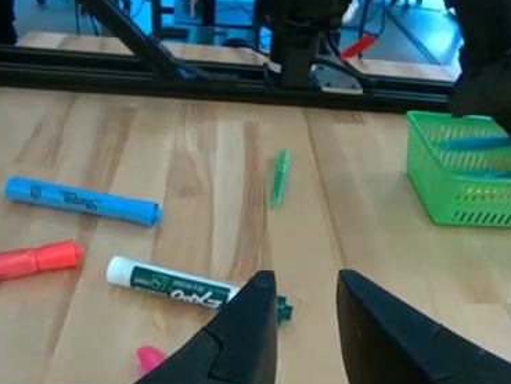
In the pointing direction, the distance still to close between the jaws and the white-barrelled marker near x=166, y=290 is 152 mm.
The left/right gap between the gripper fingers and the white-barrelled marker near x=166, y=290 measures 77 mm to the left.
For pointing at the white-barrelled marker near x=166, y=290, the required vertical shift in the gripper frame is down.
